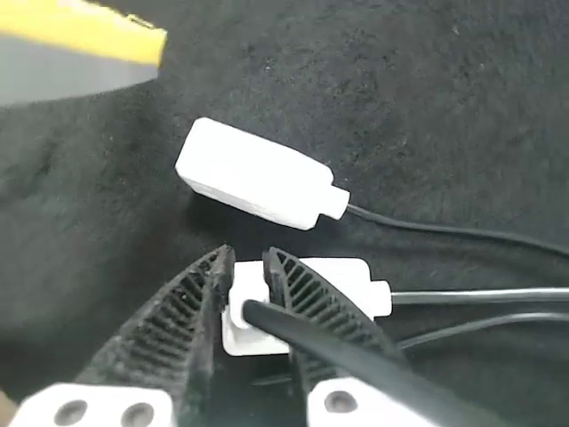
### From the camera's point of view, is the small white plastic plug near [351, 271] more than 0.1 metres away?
Yes.

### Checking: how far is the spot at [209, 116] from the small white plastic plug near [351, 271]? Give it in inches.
3.3 inches.

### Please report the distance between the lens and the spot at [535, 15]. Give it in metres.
0.158 metres.

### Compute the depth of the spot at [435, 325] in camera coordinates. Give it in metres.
0.142 metres.

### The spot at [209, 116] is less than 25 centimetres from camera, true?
Yes.

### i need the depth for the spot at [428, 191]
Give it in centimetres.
15.0 centimetres.

